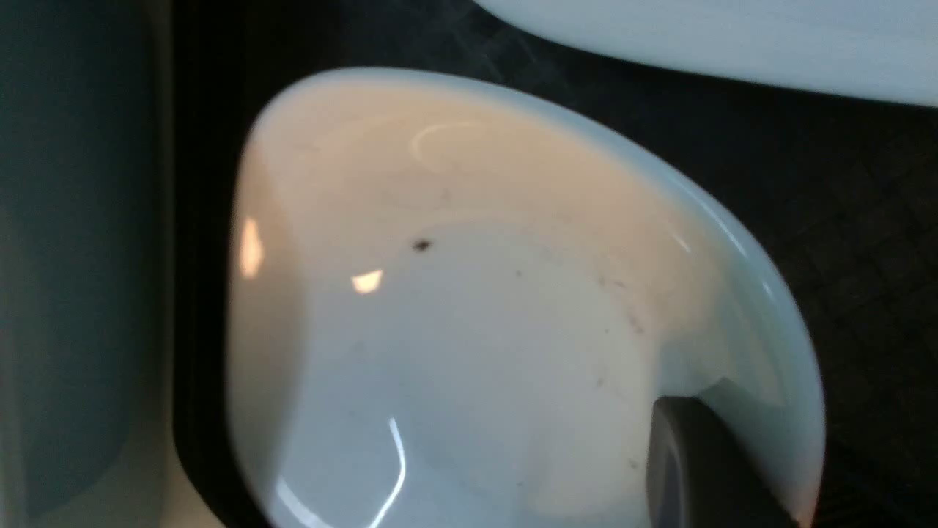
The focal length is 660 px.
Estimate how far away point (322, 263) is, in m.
0.149
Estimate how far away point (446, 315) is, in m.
0.146
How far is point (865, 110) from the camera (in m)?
0.121
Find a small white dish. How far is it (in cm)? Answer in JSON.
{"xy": [469, 345], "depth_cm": 14.6}
